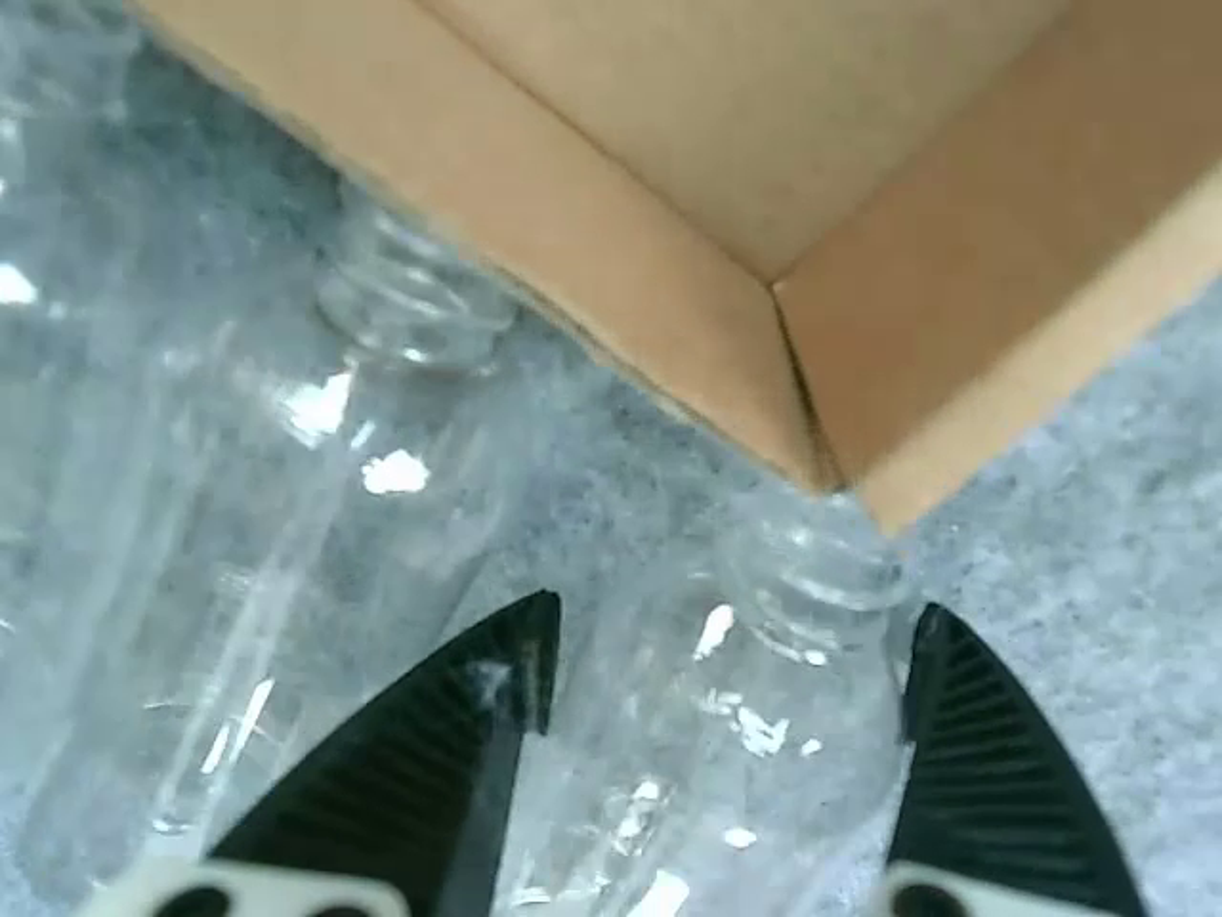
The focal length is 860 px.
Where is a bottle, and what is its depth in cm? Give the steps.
Location: (333, 463)
Edges: (122, 532), (444, 622)
Apparent span = sqrt((444 - 122)^2 + (622 - 532)^2) = 334 px
True span ≈ 5.0 cm
Distance from the camera = focal length * true span / apparent span = 860 * 5.0 / 334 = 12.9 cm
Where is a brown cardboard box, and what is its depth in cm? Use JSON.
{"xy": [930, 205], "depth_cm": 8.3}
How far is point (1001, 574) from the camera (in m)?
0.118
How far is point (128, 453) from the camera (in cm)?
12.4
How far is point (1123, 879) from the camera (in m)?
0.075
